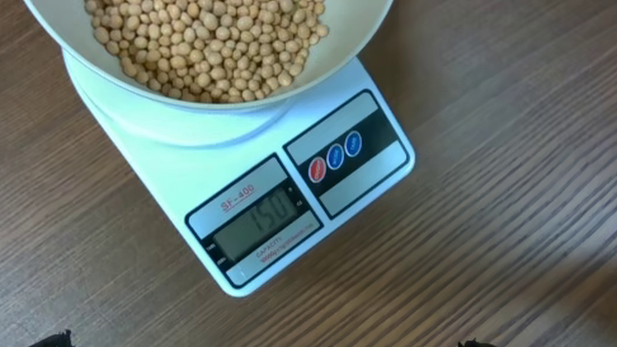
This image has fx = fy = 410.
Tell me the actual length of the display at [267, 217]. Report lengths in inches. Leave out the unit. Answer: 2.0
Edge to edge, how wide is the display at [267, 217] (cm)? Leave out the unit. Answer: 2.0
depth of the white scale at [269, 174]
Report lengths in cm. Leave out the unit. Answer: 25.0
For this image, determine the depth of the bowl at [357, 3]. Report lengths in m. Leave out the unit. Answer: 0.210
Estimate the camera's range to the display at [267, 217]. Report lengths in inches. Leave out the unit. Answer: 10.0
